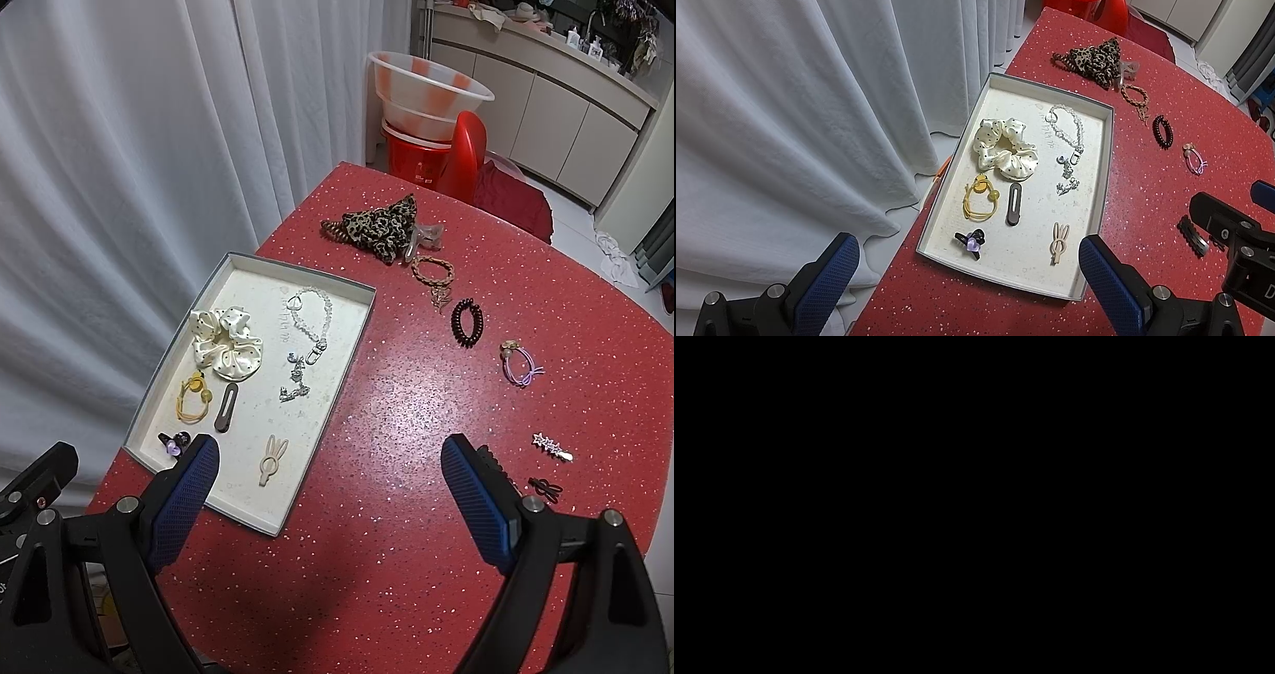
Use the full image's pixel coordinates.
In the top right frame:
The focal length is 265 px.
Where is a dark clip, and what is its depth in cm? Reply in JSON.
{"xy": [1013, 203], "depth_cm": 34.2}
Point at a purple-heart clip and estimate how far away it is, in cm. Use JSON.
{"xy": [971, 241], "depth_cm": 30.6}
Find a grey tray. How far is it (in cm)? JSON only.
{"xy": [1101, 193], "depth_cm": 32.5}
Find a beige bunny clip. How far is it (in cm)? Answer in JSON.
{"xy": [1058, 241], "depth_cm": 31.7}
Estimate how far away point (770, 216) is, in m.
0.39
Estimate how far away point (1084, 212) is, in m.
0.33
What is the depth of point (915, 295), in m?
0.30
